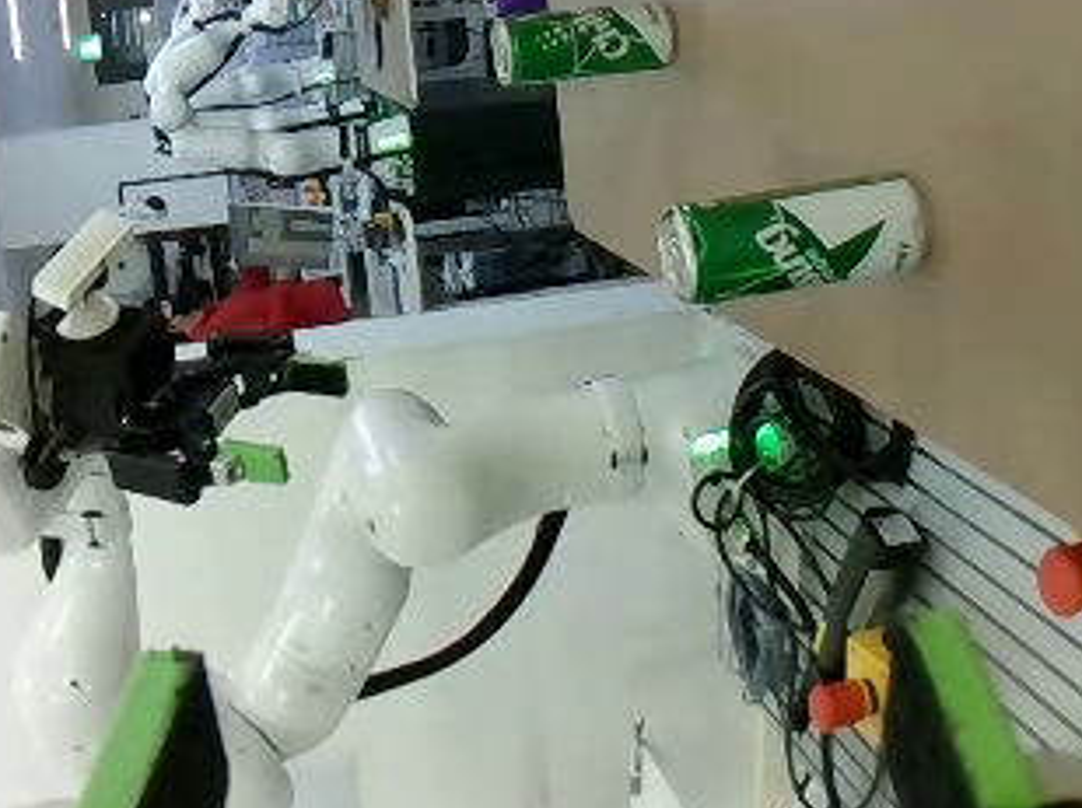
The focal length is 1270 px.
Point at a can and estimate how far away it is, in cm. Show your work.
Position in the image: (831, 232)
Endpoints: (785, 189), (799, 286)
Span in pixels = √((799 − 785)² + (286 − 189)²) = 98 px
Physical span ≈ 4.9 cm
Depth = focal length × physical span ÷ span in pixels = 1270 × 4.9 ÷ 98 = 63.5 cm
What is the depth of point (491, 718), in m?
2.26
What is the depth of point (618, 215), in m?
1.15
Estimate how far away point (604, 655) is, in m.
2.29
